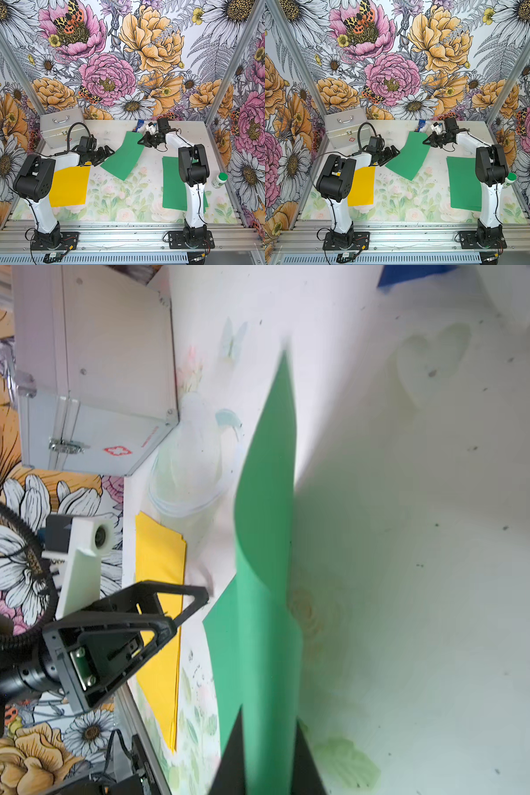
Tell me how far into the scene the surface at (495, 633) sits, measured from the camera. 12.9 centimetres
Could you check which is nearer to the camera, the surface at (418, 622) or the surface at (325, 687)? the surface at (418, 622)
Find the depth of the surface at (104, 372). 33.8 centimetres
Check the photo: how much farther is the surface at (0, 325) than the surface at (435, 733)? 37.7 centimetres
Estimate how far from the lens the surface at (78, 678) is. 21.0 centimetres
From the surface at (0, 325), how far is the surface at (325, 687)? 73.7 centimetres
